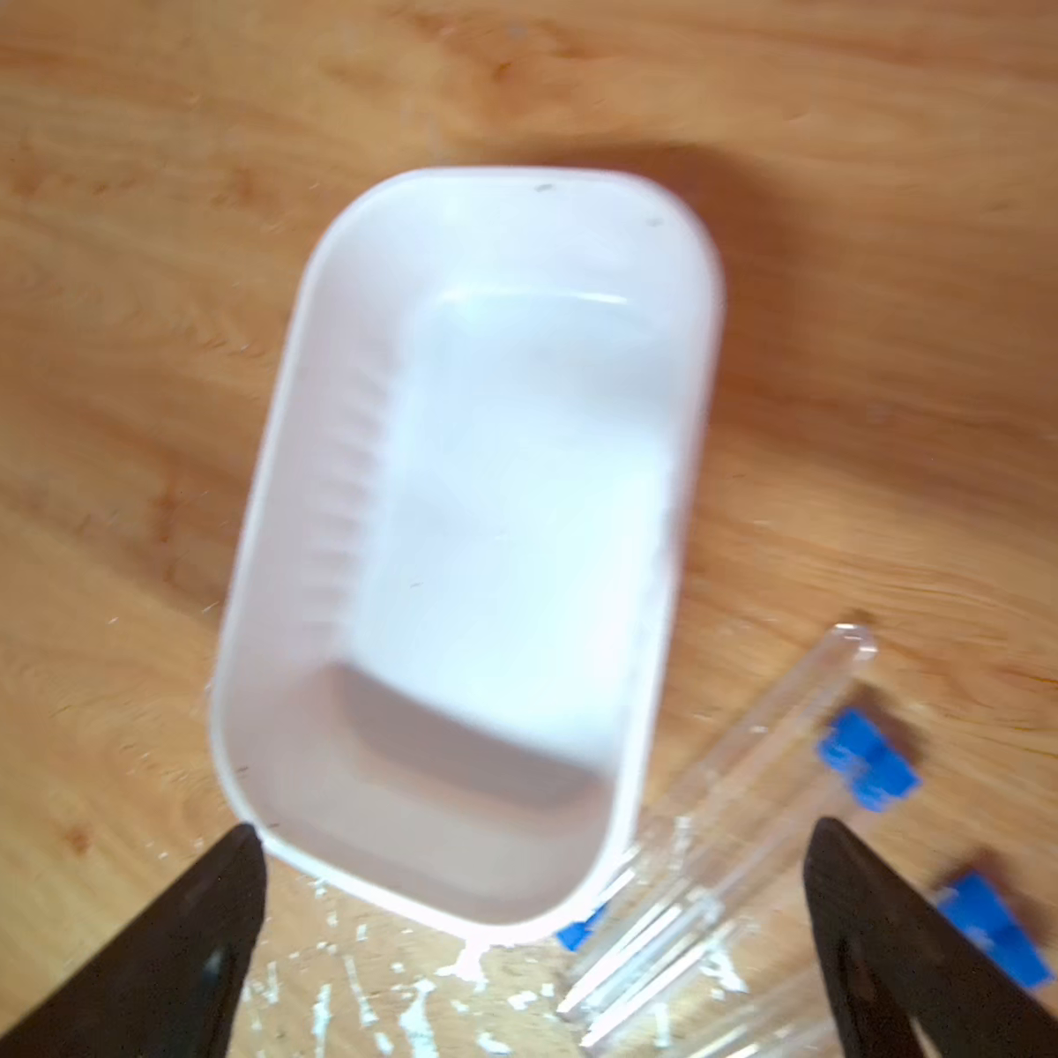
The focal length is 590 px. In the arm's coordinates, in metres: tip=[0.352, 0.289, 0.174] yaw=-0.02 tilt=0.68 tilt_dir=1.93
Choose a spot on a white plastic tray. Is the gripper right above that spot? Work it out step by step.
White plastic tray: at (447, 629)
Where the gripper would land: (629, 739)
Offset right in the picture ≈ -0.093 m
Offset up in the picture ≈ 0.029 m
Picture right, in the arm's axes = (cos(yaw), sin(yaw)) = (cos(-0.02), sin(-0.02)) = (1.000, -0.020)
Picture up, in the arm's axes = (-sin(yaw), cos(yaw)) = (0.020, 1.000)
Move = offset right × picture right + offset up × picture up = -0.093 × (1.000, -0.020) + 0.029 × (0.020, 1.000) = (-0.092, 0.031) m
New position = tip + move = (0.352, 0.289) + (-0.092, 0.031) = (0.260, 0.320) m
Length of the move = √((-0.092)² + 0.031²) = 0.097 m
Lined up (within 0.02 m)? 0.097 ≥ 0.02, so no
